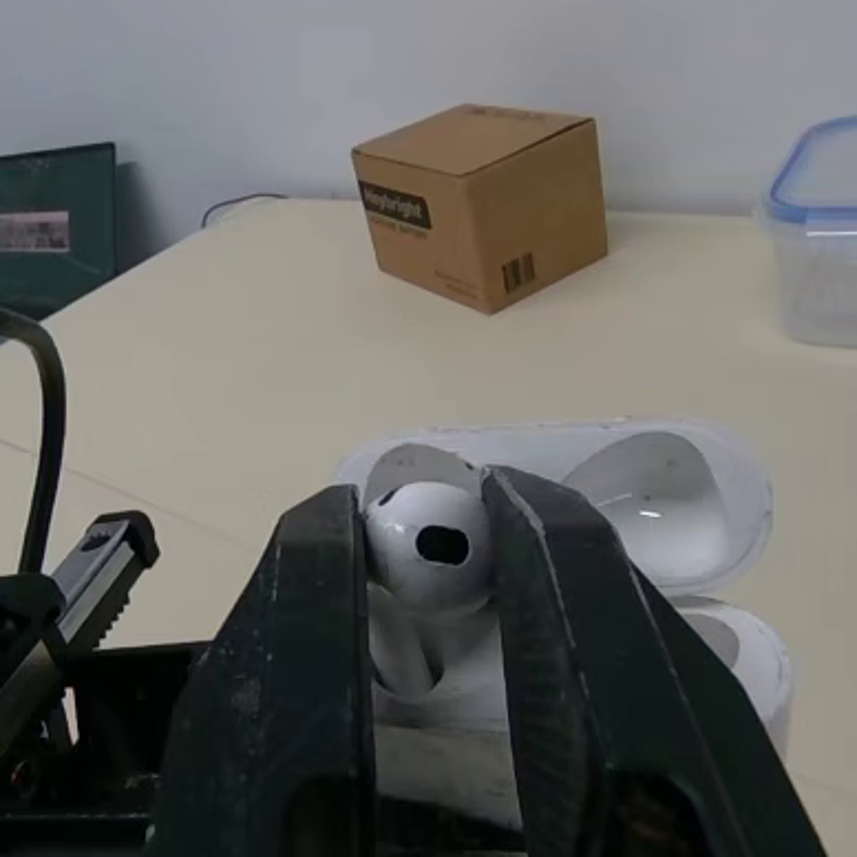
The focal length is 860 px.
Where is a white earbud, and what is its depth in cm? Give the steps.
Location: (429, 537)
Edge pixels: (427, 482), (427, 615)
Span in the image = 615 − 482 = 133 px
Actual span ≈ 1.5 cm
Distance from the camera = focal length × actual span / span in the image = 860 × 1.5 / 133 = 9.7 cm
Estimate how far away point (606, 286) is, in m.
0.52
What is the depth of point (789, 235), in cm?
40.2
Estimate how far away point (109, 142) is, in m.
0.94
